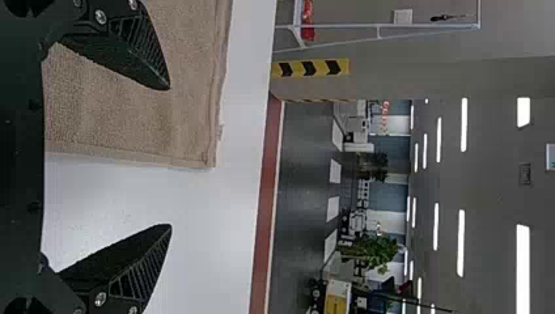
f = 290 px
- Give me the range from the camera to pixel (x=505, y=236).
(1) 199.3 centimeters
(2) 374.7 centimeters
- 2
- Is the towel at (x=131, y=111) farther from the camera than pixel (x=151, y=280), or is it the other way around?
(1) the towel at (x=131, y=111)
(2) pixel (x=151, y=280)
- 1
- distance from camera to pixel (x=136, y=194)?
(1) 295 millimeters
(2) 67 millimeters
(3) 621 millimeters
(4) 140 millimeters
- 1
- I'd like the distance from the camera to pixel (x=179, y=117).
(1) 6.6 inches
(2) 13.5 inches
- 2
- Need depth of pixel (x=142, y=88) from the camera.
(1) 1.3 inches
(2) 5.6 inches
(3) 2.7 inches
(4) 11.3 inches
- 4
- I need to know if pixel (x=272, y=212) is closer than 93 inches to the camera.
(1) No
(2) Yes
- 1
